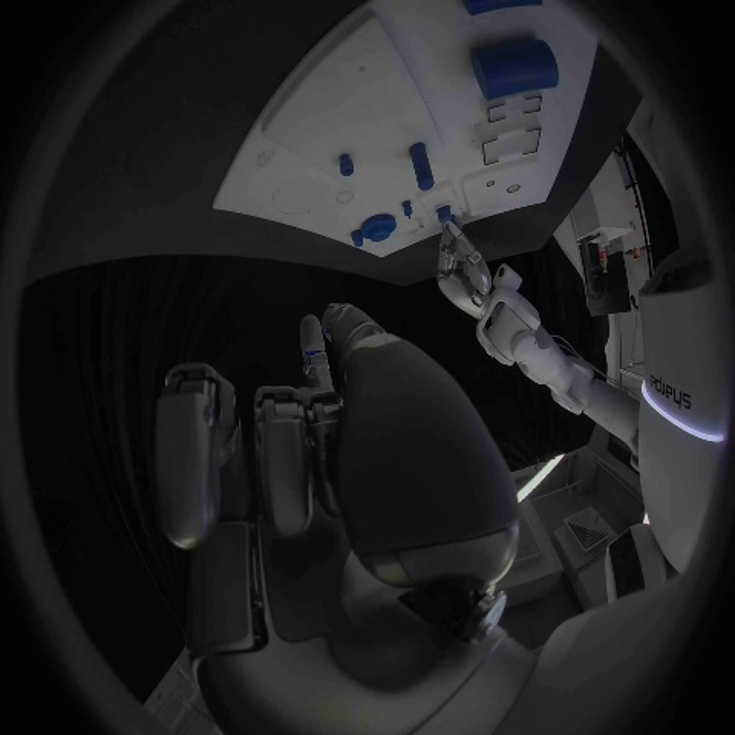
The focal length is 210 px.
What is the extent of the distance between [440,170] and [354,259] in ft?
1.010

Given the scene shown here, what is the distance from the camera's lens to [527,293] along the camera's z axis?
0.982m

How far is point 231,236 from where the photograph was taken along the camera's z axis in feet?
0.823

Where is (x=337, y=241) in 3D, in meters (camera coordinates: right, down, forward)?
(-0.047, -0.197, 0.372)

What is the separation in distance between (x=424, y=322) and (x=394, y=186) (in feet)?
2.929

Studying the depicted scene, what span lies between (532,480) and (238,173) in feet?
7.334

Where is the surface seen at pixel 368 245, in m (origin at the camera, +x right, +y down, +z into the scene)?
(0.014, -0.210, 0.414)

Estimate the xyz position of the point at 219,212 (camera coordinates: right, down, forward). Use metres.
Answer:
(-0.178, -0.156, 0.192)

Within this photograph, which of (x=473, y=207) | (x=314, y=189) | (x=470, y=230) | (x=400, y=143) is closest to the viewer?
(x=400, y=143)

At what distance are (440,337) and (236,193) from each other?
105.6cm

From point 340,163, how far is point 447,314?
1006 millimetres

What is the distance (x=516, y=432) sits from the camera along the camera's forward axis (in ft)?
3.343

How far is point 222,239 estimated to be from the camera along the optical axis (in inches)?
9.76

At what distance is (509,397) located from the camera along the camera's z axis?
1.005 meters

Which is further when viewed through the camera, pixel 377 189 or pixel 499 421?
pixel 499 421

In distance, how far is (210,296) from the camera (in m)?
0.611

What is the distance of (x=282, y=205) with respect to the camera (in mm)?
223

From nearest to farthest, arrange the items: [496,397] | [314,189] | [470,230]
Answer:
[314,189] < [470,230] < [496,397]

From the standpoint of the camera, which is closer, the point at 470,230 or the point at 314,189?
the point at 314,189

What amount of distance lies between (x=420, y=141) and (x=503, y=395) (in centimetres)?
118.8

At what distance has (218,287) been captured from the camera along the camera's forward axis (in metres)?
0.610

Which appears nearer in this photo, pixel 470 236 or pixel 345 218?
pixel 345 218

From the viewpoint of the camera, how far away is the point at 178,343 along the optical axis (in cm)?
59.2
